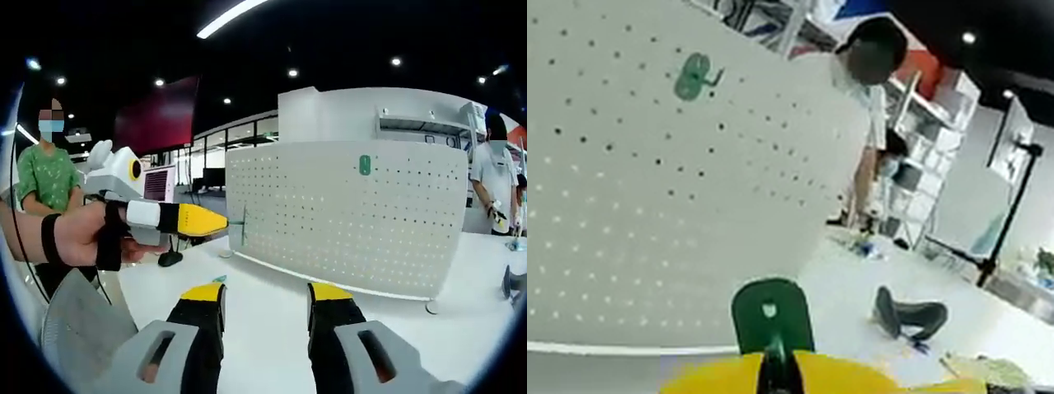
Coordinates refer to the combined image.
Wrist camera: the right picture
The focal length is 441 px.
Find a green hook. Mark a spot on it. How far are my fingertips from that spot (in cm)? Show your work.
Where the fingertips would meet: pixel (761, 318), depth ≈ 12.4 cm
Green hook: pixel (773, 318), depth ≈ 13.4 cm
Forward = object depth - fingertip depth = 13.4 - 12.4 = 1.0 cm
Right of the fingertips ≈ 0.4 cm
Down from the fingertips ≈ 0.4 cm
Straight-line distance = √(forward² + right² + down²) = √(1.0² + 0.4² + 0.4²) = 1.1 cm
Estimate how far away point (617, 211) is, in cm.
39.2
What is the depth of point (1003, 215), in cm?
196.2
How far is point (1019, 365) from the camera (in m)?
0.88
